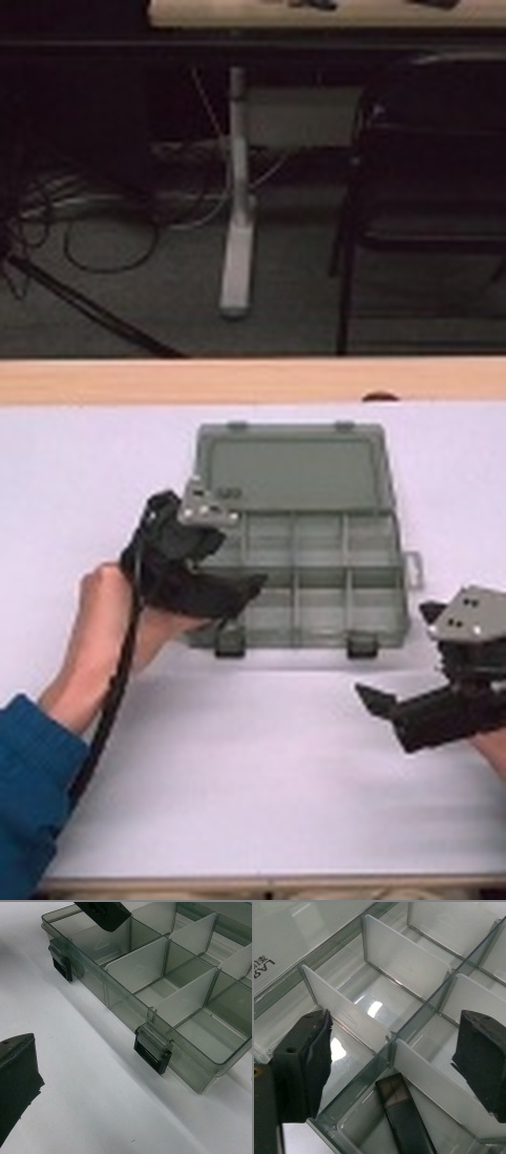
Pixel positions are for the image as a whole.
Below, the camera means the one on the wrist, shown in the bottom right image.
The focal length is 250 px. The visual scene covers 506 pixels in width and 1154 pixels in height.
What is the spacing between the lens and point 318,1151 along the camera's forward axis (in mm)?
129

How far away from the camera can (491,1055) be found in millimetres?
75

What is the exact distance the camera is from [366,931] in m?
0.154

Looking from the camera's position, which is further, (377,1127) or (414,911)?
(414,911)

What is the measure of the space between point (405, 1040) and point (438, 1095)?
1.38 inches

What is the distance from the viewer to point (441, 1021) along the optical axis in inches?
6.31

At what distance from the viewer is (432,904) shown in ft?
0.552

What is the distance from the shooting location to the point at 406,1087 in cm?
13.5

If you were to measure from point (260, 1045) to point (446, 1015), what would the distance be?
0.393 ft

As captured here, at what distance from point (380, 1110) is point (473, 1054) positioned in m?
0.071

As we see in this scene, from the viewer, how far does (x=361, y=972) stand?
17.7cm

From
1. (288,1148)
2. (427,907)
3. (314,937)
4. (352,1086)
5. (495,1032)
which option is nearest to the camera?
(495,1032)

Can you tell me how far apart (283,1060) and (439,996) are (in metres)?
0.090

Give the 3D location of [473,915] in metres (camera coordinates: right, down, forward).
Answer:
(0.058, -0.070, 0.152)

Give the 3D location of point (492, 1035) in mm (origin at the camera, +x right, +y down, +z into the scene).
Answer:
(34, 2, 75)

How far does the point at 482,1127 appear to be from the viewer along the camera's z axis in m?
0.112

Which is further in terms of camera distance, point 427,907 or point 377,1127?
point 427,907
